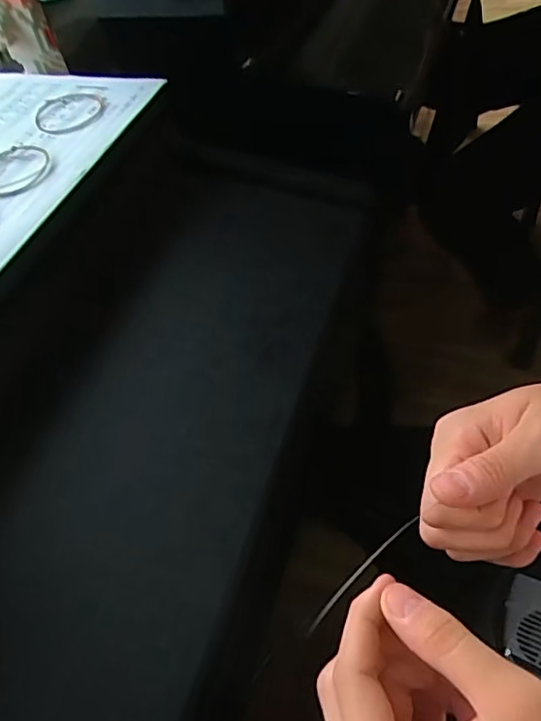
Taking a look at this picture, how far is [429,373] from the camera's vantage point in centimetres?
126.6

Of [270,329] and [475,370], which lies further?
[475,370]

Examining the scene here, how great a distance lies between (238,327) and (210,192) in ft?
0.467

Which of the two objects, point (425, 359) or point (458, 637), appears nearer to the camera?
point (458, 637)

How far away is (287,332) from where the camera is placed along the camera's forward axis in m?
0.429

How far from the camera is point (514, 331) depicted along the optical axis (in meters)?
1.255

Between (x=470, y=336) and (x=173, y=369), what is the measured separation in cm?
101.0

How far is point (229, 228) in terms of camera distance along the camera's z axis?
48.0 centimetres

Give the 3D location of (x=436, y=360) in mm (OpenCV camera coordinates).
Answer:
(386, 1, 1270)

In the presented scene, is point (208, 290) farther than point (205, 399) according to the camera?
Yes

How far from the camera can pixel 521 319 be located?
124.1 cm

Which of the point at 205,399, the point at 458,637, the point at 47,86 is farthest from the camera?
the point at 47,86

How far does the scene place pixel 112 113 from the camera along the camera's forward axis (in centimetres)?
49.6

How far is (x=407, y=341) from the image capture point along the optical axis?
125.4 centimetres

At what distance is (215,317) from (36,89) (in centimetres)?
33.6

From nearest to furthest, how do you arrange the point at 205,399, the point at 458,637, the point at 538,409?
the point at 458,637
the point at 538,409
the point at 205,399

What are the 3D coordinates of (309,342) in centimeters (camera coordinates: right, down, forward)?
(3.0, -1.4, 42.5)

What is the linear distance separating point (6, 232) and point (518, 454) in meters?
0.373

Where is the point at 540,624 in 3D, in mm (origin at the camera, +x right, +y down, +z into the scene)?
(186, 182, 376)

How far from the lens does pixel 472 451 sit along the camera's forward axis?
25.3 cm

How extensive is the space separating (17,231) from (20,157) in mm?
107

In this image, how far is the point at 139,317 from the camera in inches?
16.40

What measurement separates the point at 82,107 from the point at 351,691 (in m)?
0.522
